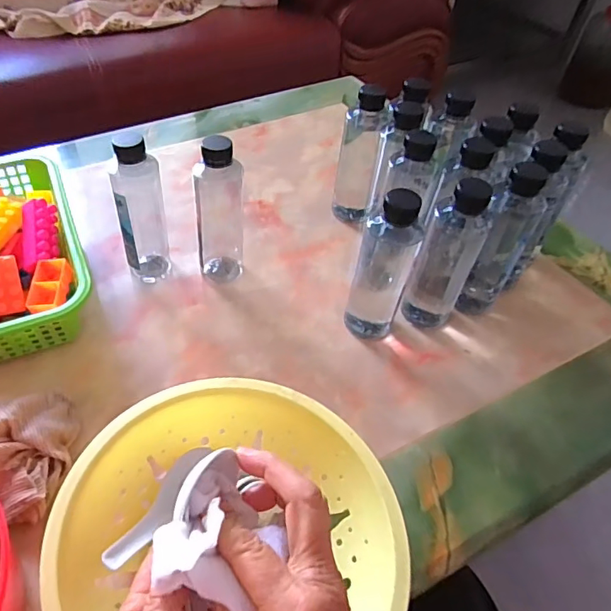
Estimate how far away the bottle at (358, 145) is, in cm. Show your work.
Edge pixels: (375, 84), (343, 220)
Real size ≈ 17.7 cm
Apparent size = √((375 - 343)² + (220 - 84)²) = 140 px
Focal length ≈ 490 px
Depth = focal length × real size / apparent size = 490 × 17.7 / 140 = 62.0 cm
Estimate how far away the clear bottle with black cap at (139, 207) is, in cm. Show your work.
Edge pixels: (129, 132), (149, 283)
Real size ≈ 17.2 cm
Apparent size = √((149 - 129)² + (283 - 132)²) = 152 px
Depth = focal length × real size / apparent size = 490 × 17.2 / 152 = 55.4 cm
